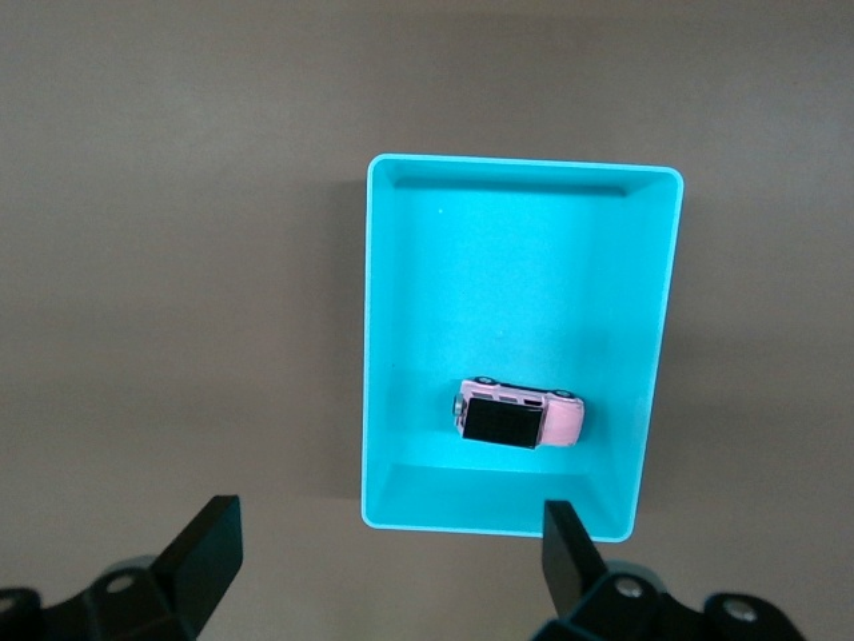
camera frame: the location of the turquoise plastic bin near (x=521, y=273) relative to the pink jeep toy near (x=497, y=413), as left/right, up/down, forward/back distances?
Answer: right 2.6 centimeters / up 13.3 centimeters / forward 2.2 centimeters
Does the pink jeep toy span less than 3 centimeters in width?
Answer: nope
